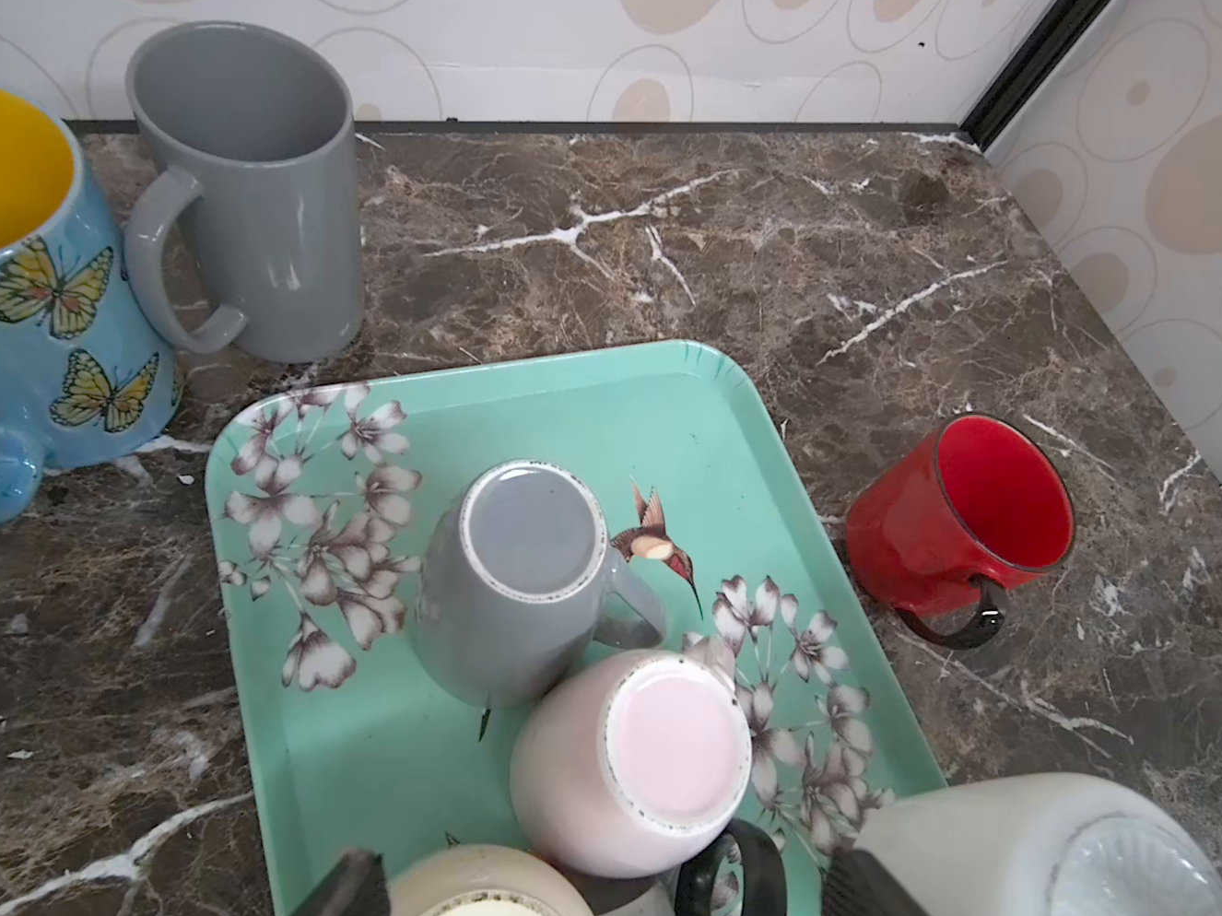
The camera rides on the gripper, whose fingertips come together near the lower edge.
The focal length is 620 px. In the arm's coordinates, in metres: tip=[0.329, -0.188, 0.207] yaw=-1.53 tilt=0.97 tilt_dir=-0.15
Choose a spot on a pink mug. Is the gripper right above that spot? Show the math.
Pink mug: at (629, 759)
Going straight down, the gripper lands at: (514, 880)
Offset right in the image ≈ 0.032 m
Offset up in the image ≈ 0.032 m
Image right, in the arm's axes = (cos(yaw), sin(yaw)) = (cos(-1.53), sin(-1.53)) = (0.041, -0.999)
Image up, in the arm's axes = (-sin(yaw), cos(yaw)) = (0.999, 0.041)
Move = offset right × image right + offset up × image up = 0.032 × (0.041, -0.999) + 0.032 × (0.999, 0.041) = (0.033, -0.031) m
Goal = tip + move = (0.329, -0.188) + (0.033, -0.031) = (0.362, -0.219) m
Length of the move = √(0.033² + (-0.031)²) = 0.045 m
Lined up (within 0.02 m)? 0.045 ≥ 0.02, so no
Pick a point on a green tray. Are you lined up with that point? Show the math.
Green tray: at (378, 771)
Going straight down, the gripper lands at: (514, 880)
Offset right in the image ≈ -0.048 m
Offset up in the image ≈ 0.039 m
Image right, in the arm's axes = (cos(yaw), sin(yaw)) = (cos(-1.53), sin(-1.53)) = (0.041, -0.999)
Image up, in the arm's axes = (-sin(yaw), cos(yaw)) = (0.999, 0.041)
Move = offset right × image right + offset up × image up = -0.048 × (0.041, -0.999) + 0.039 × (0.999, 0.041) = (0.037, 0.050) m
Goal = tip + move = (0.329, -0.188) + (0.037, 0.050) = (0.366, -0.138) m
Length of the move = √(0.037² + 0.050²) = 0.062 m
Lined up (within 0.02 m)? 0.062 ≥ 0.02, so no
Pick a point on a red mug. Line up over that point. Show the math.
Red mug: at (961, 525)
Going straight down, the gripper lands at: (514, 880)
Offset right in the image ≈ 0.211 m
Offset up in the image ≈ 0.145 m
Image right, in the arm's axes = (cos(yaw), sin(yaw)) = (cos(-1.53), sin(-1.53)) = (0.041, -0.999)
Image up, in the arm's axes = (-sin(yaw), cos(yaw)) = (0.999, 0.041)
Move = offset right × image right + offset up × image up = 0.211 × (0.041, -0.999) + 0.145 × (0.999, 0.041) = (0.154, -0.205) m
Goal = tip + move = (0.329, -0.188) + (0.154, -0.205) = (0.483, -0.393) m
Length of the move = √(0.154² + (-0.205)²) = 0.256 m
Already lined up (within 0.02 m)? 0.256 ≥ 0.02, so no
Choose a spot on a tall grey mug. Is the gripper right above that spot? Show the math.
Tall grey mug: at (237, 95)
Going straight down, the gripper lands at: (514, 880)
Offset right in the image ≈ -0.142 m
Offset up in the image ≈ 0.284 m
Image right, in the arm's axes = (cos(yaw), sin(yaw)) = (cos(-1.53), sin(-1.53)) = (0.041, -0.999)
Image up, in the arm's axes = (-sin(yaw), cos(yaw)) = (0.999, 0.041)
Move = offset right × image right + offset up × image up = -0.142 × (0.041, -0.999) + 0.284 × (0.999, 0.041) = (0.278, 0.154) m
Goal = tip + move = (0.329, -0.188) + (0.278, 0.154) = (0.607, -0.034) m
Length of the move = √(0.278² + 0.154²) = 0.318 m
Lined up (within 0.02 m)? 0.318 ≥ 0.02, so no
